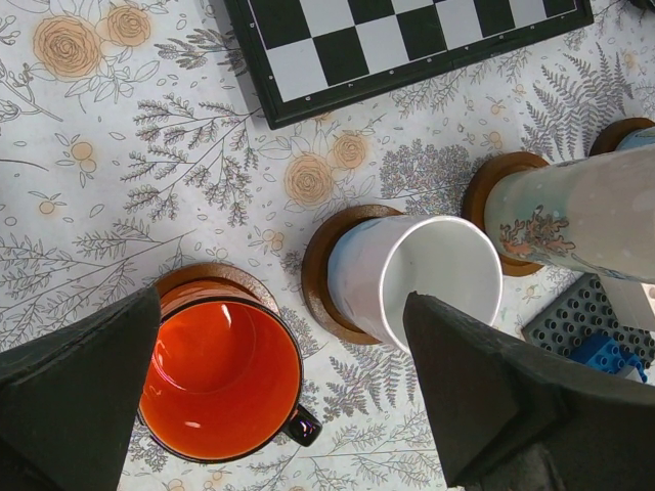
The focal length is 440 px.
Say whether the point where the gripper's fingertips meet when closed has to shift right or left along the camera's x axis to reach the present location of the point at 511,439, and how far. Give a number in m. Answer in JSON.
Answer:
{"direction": "right", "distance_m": 0.050}

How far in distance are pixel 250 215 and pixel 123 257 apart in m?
0.092

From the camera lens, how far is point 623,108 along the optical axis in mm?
459

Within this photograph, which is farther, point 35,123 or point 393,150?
point 393,150

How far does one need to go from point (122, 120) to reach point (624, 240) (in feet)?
1.053

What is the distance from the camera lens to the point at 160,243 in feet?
0.959

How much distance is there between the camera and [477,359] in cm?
10.1

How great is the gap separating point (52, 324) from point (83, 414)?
21.9 centimetres

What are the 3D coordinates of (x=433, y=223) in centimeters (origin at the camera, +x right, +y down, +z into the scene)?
(6.5, -1.4, 28.0)

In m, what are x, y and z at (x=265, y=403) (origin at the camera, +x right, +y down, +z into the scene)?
(-0.037, 0.094, 0.257)

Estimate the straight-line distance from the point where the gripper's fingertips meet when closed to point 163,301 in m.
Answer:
0.146

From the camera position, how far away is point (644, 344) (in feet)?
1.557

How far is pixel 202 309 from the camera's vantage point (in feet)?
0.956

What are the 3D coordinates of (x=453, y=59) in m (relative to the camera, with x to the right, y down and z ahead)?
(0.098, -0.145, 0.353)

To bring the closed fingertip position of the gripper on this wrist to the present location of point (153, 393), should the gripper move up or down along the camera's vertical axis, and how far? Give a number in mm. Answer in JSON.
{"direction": "down", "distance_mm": 66}

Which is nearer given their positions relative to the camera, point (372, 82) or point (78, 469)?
point (78, 469)

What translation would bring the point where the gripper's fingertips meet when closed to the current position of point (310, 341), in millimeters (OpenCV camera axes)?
(1, 54, 191)

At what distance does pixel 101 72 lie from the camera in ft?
0.895

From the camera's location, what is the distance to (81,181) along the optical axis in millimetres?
271

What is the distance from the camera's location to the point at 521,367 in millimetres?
86

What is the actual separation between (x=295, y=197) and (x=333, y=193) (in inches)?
1.22

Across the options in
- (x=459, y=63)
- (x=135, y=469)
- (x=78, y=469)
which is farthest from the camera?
(x=459, y=63)

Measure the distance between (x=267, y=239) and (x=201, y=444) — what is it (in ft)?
0.482

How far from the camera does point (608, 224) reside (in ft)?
0.924

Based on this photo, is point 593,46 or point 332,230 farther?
point 593,46

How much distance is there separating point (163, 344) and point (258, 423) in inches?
3.41

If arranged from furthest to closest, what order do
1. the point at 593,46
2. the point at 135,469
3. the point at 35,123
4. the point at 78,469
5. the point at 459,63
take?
the point at 593,46, the point at 459,63, the point at 135,469, the point at 35,123, the point at 78,469
